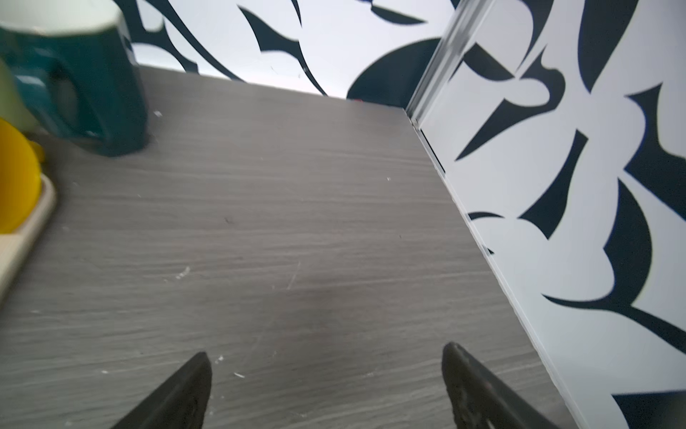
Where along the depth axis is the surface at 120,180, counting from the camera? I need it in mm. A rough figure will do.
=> 236
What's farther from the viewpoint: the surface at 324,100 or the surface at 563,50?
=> surface at 324,100
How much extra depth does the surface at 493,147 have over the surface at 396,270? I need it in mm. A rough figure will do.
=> 126
